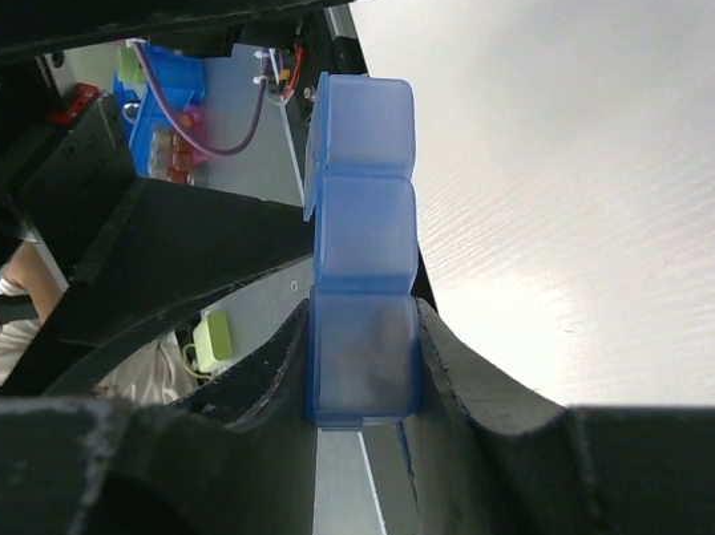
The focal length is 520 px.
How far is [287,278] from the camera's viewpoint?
1.890ft

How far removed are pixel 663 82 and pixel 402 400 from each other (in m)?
0.205

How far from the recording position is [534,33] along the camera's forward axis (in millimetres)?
278

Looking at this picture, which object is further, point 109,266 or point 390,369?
point 109,266

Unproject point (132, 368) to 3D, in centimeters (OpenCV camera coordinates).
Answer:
(-49.2, 22.0, 115.0)

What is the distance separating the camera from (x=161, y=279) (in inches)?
6.52

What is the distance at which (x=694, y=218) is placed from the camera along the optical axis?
0.714 feet

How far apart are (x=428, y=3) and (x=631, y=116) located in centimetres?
17.6

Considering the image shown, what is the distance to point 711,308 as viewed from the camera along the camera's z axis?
0.216 metres

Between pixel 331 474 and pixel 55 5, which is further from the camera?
pixel 331 474

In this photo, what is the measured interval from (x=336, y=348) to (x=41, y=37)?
77mm

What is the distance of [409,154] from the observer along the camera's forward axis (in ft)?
0.403

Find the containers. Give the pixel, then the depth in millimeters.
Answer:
(363,260), 114 millimeters

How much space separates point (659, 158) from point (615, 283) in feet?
0.206

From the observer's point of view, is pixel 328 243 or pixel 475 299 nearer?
pixel 328 243

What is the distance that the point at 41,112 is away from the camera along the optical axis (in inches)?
5.98

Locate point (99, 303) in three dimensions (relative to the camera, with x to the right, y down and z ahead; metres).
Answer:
(-0.078, 0.011, 0.159)

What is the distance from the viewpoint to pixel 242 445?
54mm
